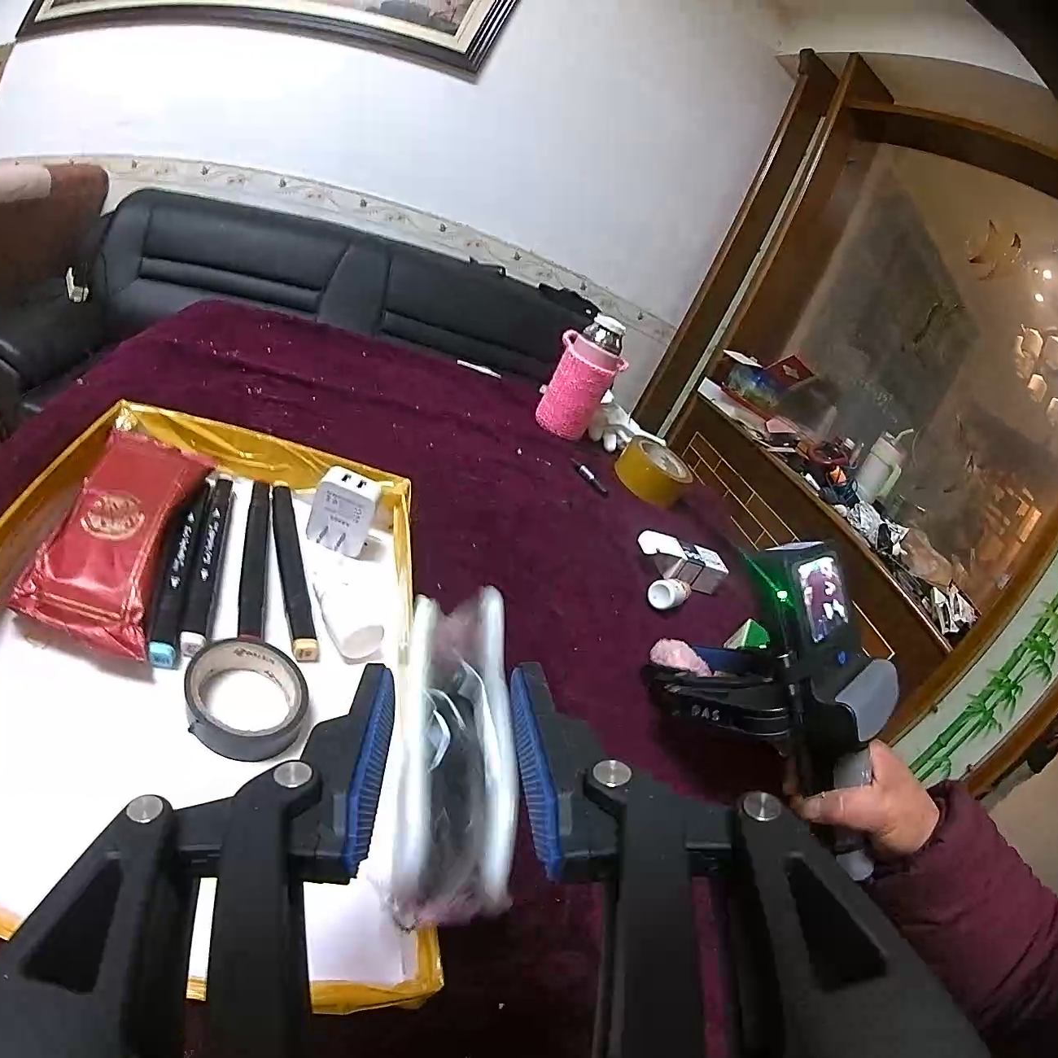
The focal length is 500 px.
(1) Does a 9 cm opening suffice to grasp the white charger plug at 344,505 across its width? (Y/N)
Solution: Y.
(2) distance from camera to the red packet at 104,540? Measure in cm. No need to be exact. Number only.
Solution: 21
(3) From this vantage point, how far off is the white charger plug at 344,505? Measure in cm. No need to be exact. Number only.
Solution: 31
